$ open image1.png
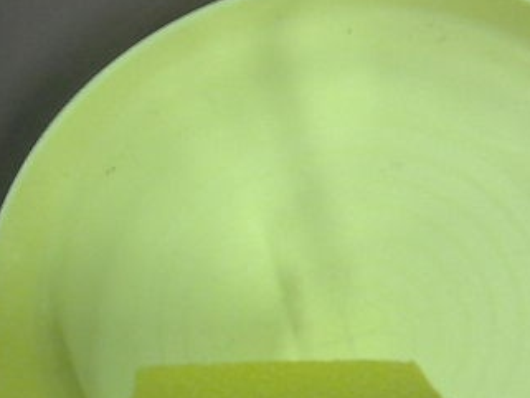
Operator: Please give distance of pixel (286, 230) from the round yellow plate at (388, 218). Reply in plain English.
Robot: approx 0.026 m
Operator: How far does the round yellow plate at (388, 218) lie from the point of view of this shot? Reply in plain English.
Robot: Its depth is about 0.199 m.
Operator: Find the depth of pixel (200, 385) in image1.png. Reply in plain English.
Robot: I'd estimate 0.133 m.
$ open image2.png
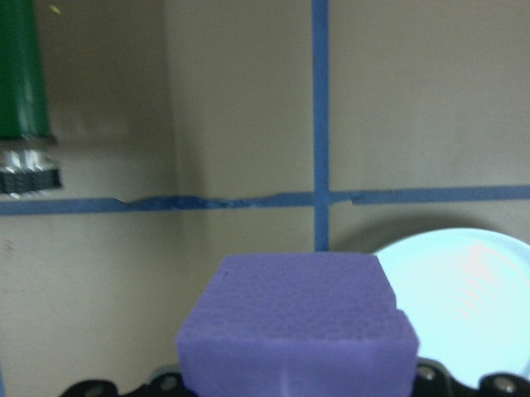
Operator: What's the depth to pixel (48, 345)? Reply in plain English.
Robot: Roughly 0.278 m from the viewpoint.
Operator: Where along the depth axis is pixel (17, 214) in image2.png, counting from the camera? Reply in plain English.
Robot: It's 0.257 m away.
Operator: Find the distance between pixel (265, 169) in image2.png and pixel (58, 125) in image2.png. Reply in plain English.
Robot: That's roughly 0.136 m.
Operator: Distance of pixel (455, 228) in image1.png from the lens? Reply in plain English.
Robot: Depth: 0.199 m.
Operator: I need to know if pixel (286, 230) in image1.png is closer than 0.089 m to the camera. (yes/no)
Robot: no
